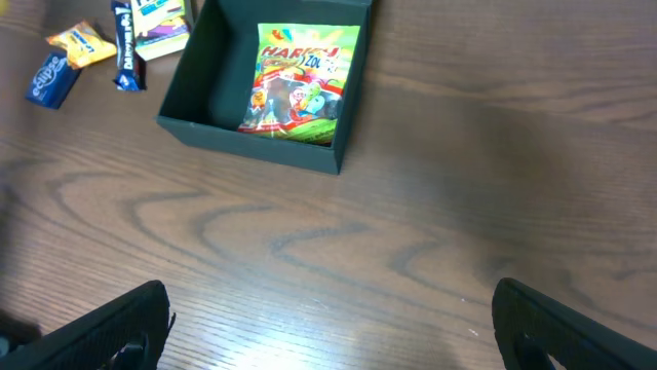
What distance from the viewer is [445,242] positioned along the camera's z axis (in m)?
0.367

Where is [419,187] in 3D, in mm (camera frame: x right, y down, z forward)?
(109, 5, 387)

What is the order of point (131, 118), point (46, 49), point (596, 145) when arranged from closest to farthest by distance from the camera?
1. point (596, 145)
2. point (131, 118)
3. point (46, 49)

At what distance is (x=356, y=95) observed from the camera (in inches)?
16.37

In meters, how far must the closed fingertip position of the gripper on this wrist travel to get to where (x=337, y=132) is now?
0.254

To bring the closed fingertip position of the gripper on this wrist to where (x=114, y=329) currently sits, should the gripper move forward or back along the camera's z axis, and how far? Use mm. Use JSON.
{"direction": "back", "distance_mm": 18}

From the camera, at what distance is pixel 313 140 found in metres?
0.383

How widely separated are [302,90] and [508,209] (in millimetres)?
274

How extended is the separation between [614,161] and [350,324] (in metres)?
0.350

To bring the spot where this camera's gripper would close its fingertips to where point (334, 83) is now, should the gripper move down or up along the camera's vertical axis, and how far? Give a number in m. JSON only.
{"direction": "up", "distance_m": 0.154}

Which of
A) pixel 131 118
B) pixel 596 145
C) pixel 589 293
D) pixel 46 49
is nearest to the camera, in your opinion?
pixel 589 293

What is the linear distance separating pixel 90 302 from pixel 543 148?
55.6 centimetres

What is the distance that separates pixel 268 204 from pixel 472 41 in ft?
1.111

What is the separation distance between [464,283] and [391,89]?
24.5 cm

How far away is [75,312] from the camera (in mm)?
378

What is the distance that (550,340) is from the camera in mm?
67

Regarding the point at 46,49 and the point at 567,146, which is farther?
the point at 46,49

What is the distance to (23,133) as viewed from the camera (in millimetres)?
453

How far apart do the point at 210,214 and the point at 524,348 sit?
369mm

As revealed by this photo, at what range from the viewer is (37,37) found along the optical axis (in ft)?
1.640

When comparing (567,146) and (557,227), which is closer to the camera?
(557,227)

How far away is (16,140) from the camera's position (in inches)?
17.75

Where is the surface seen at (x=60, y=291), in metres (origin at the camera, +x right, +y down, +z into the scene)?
(-0.312, 0.127, 0.387)

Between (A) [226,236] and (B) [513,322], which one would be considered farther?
(A) [226,236]

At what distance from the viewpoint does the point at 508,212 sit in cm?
37.0

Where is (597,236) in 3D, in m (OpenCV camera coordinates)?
(0.294, 0.058, 0.355)

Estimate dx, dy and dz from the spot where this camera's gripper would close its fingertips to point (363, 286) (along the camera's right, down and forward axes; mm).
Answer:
(42, 77, 266)
